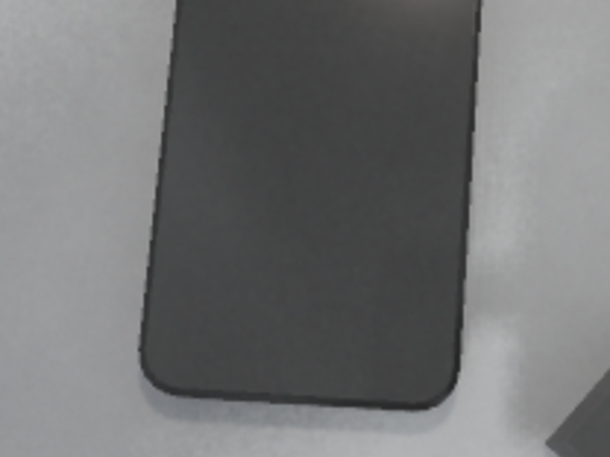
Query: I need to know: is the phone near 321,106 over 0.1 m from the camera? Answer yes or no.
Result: yes
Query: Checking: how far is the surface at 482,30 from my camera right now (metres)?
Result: 0.244 m
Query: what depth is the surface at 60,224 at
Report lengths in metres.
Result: 0.241 m
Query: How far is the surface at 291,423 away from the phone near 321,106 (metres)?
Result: 0.075 m
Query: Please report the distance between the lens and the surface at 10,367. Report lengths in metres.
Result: 0.234 m
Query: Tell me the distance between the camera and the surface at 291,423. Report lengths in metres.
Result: 0.225 m
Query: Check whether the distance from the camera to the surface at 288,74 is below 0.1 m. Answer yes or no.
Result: no
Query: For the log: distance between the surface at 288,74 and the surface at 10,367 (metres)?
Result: 0.094 m
